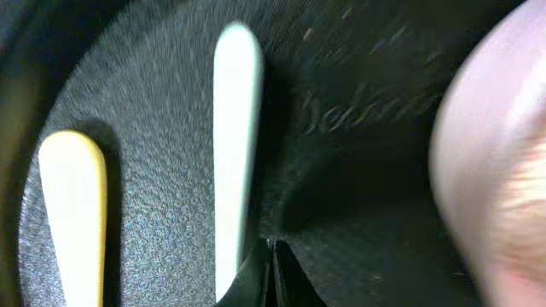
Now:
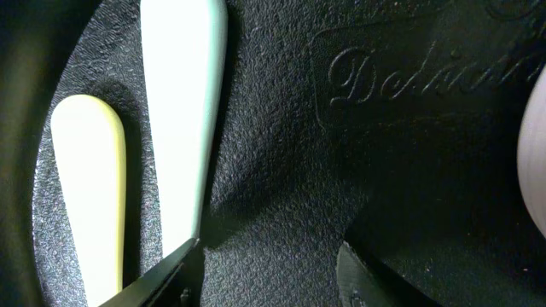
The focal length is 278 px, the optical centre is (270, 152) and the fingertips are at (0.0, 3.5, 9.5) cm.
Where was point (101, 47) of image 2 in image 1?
[85, 91]
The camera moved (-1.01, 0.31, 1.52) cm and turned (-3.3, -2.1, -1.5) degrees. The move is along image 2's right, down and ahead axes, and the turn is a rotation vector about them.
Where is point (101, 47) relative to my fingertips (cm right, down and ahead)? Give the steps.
In image 1: (85, 91)
Lens distortion: small
With the camera's turn undone = (85, 91) rotated by (3.3, 2.1, 1.5) degrees = (99, 71)
Parallax in y = 71 - 47 = 24 px
Pixels from centre = 71 - 152 = -81 px
Depth = (focal length * move down - pixels from centre * move ahead) / parallax = (278 * 0.31 - (-81) * 1.52) / 24 = (86.18 - (-123.12)) / 24 = 209.3 / 24 = 8.7 cm
Right of the camera = (x - centre x) * depth / focal length = (101 - 270) * 8.7 / 278 = -5.3 cm
Down from the camera = (y - centre y) * depth / focal length = (47 - 152) * 8.7 / 278 = -3.3 cm
From the fingertips = (right, down, depth) - fingertips = (-5.3, -3.3, 8.7) - (0.0, 3.5, 9.5) = (-5.3, -6.8, -0.8) cm
Between the fingers? no
